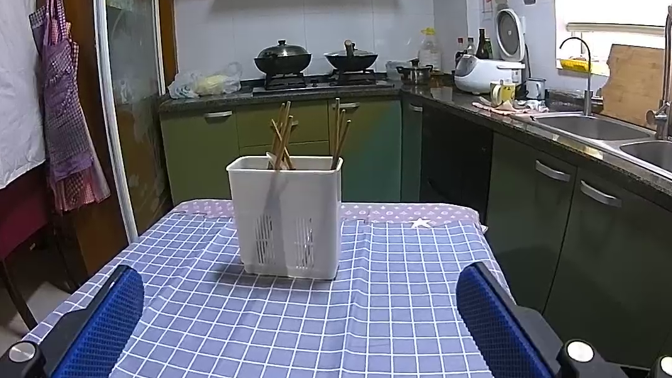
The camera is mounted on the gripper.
[request] Not the length, the width: how wide is the white plastic utensil holder near (288, 214)?
(A) 14 cm
(B) 27 cm
(C) 52 cm
(D) 7 cm
[reply] (A) 14 cm
[request] Taking depth into account, what's the distance between the white plastic utensil holder near (288, 214) and the blue checked cloth near (299, 353)?
(A) 18 cm
(B) 11 cm
(C) 28 cm
(D) 7 cm
[reply] (A) 18 cm
